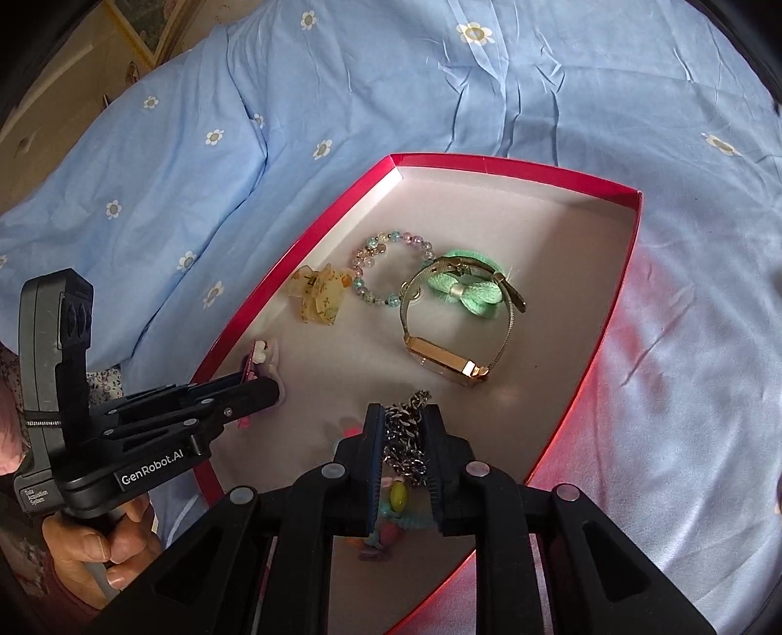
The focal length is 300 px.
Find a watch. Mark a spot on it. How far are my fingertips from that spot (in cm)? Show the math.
Where the fingertips would meet: pixel (400, 417), depth ≈ 12.9 cm
Watch: pixel (454, 367), depth ≈ 12.0 cm
Ahead = object depth − fingertip depth = 12.0 − 12.9 = -0.9 cm
Right of the fingertips ≈ 2.2 cm
Down from the fingertips ≈ -2.4 cm
Distance = √(ahead² + right² + down²) = √((-0.9)² + 2.2² + (-2.4)²) = 3.4 cm
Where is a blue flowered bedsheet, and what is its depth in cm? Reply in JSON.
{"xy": [205, 170], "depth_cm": 50.9}
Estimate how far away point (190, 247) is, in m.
0.492
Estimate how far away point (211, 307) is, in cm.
34.3
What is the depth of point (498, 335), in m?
0.142
